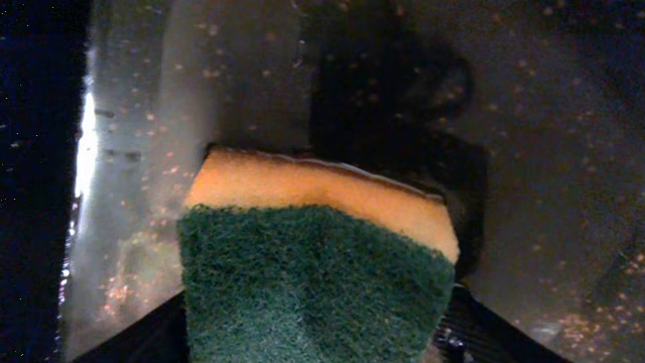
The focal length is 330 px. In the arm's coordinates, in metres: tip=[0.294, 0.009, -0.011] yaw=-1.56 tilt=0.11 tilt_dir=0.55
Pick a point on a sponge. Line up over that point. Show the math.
Sponge: pixel (313, 272)
Where the gripper would land: (321, 298)
Offset right in the picture ~ -0.001 m
Offset up in the picture ~ 0.022 m
Picture right, in the arm's axes = (cos(yaw), sin(yaw)) = (cos(-1.56), sin(-1.56)) = (0.011, -1.000)
Picture up, in the arm's axes = (-sin(yaw), cos(yaw)) = (1.000, 0.011)
Move = offset right * picture right + offset up * picture up = -0.001 * (0.011, -1.000) + 0.022 * (1.000, 0.011) = (0.022, 0.001) m
New position = tip + move = (0.294, 0.009) + (0.022, 0.001) = (0.316, 0.010) m
Length of the move = sqrt(0.022**2 + 0.001**2) = 0.022 m
Lined up before moving (within 0.02 m)? 0.022 >= 0.02, so no
